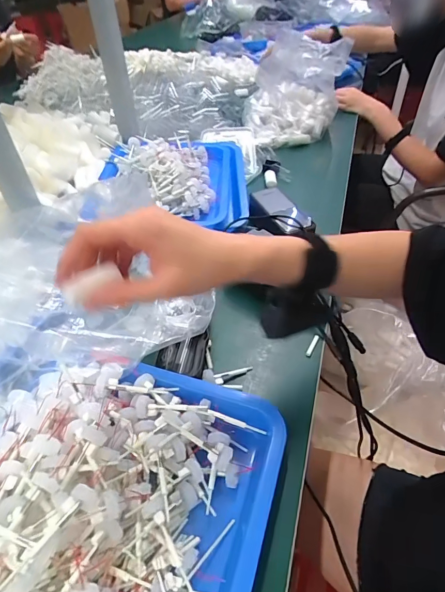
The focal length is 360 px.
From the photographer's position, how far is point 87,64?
3.642ft

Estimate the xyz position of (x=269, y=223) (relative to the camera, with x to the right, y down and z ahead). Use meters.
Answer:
(0.073, -0.113, 0.558)

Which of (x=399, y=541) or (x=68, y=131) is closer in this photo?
(x=399, y=541)

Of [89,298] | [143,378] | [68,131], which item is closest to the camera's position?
[89,298]

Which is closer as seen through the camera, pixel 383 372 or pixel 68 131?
pixel 68 131

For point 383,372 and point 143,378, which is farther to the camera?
point 383,372

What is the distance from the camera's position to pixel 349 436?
0.670 m

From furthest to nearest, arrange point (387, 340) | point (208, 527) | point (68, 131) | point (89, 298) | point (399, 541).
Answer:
point (387, 340) > point (68, 131) > point (399, 541) > point (208, 527) > point (89, 298)

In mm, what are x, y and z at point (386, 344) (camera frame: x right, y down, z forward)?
(495, 146, 1080)

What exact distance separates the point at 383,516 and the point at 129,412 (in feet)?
1.254

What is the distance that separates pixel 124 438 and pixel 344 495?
350mm

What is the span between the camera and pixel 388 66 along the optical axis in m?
1.577

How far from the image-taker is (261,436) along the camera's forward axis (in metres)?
0.338

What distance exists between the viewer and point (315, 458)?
0.565 meters

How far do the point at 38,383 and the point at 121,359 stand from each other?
0.271ft

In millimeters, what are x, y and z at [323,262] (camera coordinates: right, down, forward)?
(86, -28, 305)

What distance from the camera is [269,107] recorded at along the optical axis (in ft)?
2.877

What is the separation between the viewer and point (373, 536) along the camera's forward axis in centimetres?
47.6

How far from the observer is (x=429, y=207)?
3.377 ft

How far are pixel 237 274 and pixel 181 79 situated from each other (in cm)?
96.0

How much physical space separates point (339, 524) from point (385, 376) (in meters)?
0.670

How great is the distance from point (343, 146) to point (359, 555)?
2.778 feet

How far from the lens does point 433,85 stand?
1.059 metres
